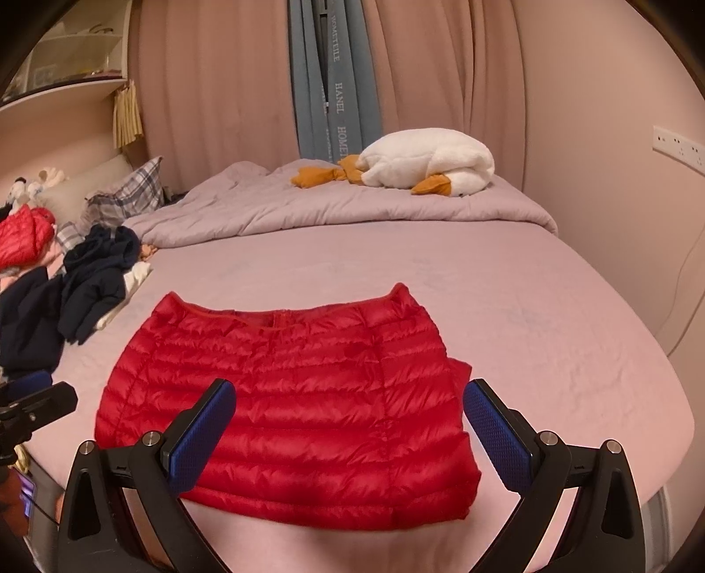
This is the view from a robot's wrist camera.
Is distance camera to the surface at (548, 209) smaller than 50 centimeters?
Nope
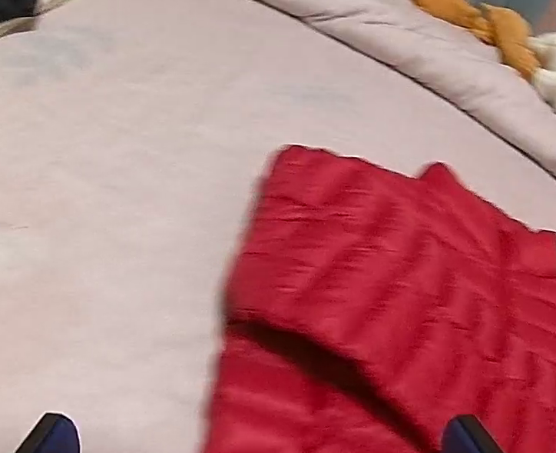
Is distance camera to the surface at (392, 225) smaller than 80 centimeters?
Yep
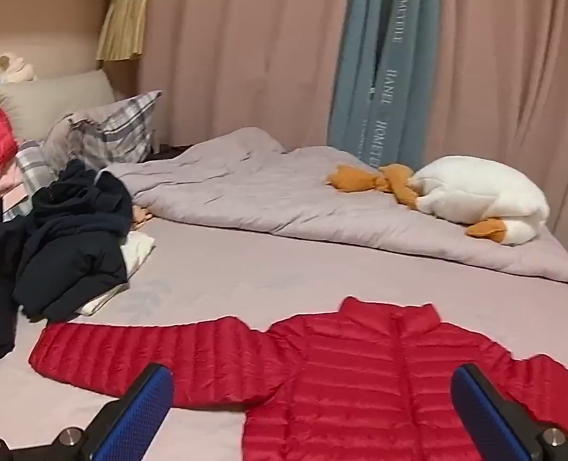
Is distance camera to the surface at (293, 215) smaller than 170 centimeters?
Yep
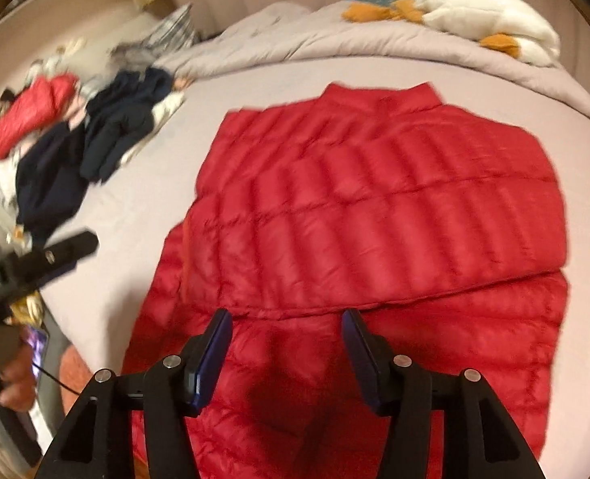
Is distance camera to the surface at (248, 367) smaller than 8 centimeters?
Nope
